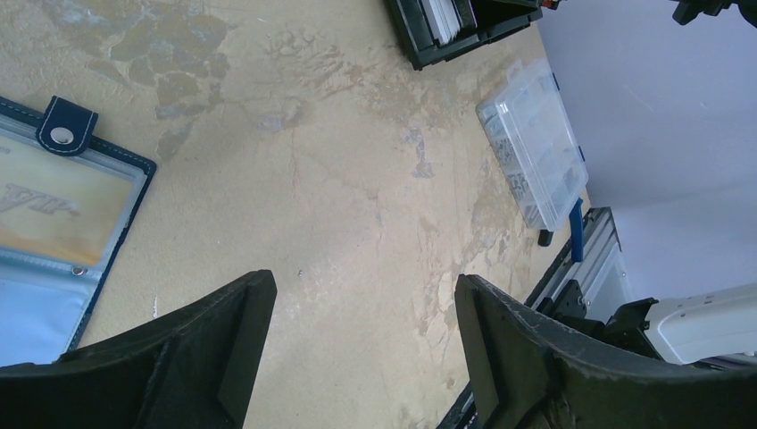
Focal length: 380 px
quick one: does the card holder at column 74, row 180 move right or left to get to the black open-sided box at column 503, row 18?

right

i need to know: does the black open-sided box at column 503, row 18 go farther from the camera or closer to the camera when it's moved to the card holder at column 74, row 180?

closer

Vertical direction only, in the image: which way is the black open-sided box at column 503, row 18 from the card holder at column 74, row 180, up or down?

up

